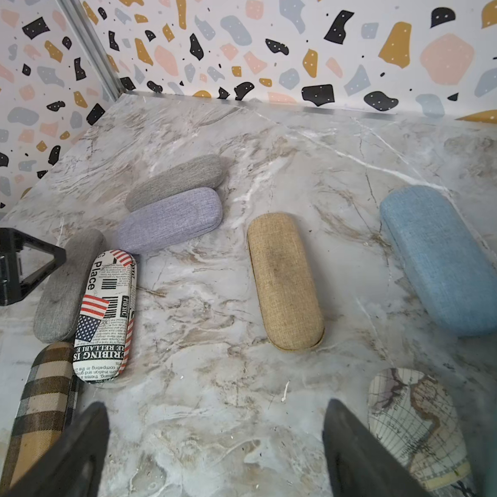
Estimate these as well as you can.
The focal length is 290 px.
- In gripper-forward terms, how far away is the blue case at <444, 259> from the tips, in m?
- 0.172 metres
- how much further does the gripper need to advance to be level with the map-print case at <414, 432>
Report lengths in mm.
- 70 millimetres
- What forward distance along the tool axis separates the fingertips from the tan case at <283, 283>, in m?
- 0.191 metres
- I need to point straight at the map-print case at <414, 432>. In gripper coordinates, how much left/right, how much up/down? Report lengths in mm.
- Right 143 millimetres, down 112 millimetres
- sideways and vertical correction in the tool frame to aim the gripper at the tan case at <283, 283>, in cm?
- Right 6.9 centimetres, down 7.0 centimetres
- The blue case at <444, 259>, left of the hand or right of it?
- Right
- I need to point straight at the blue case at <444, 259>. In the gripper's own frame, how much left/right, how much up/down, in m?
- Right 0.209 metres, down 0.034 metres
